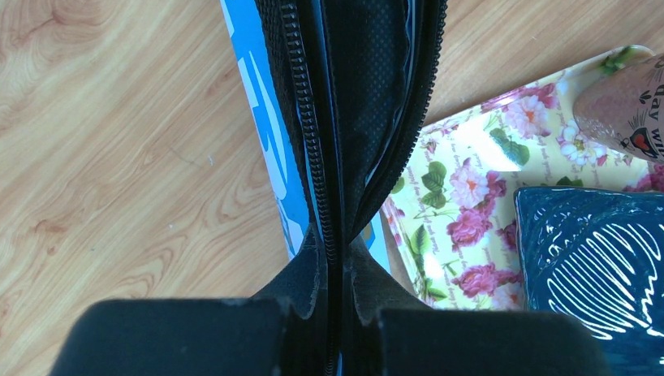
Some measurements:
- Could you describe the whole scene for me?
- A black mesh pouch with an open zipper is held between dark gripper fingers above a light wood-grain surface. Behind it is a blue and white item, and to the right lies a glossy floral-patterned board or tray. A clear cup-like object with printed lettering and a dark blue item with white squiggly lines are also on the right.
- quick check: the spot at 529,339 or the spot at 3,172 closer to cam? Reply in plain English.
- Looks like the spot at 529,339.
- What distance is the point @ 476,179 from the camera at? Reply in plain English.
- 267 mm, roughly.
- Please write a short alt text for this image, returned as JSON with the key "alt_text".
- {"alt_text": "Dark gripper holding a black zippered mesh pouch over a wood-grain surface, beside a floral-patterned board"}
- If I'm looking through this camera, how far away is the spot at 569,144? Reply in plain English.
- I'd say 259 mm.
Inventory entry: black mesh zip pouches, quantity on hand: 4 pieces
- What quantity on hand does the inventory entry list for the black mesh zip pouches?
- 4 pieces
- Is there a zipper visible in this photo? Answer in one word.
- Yes
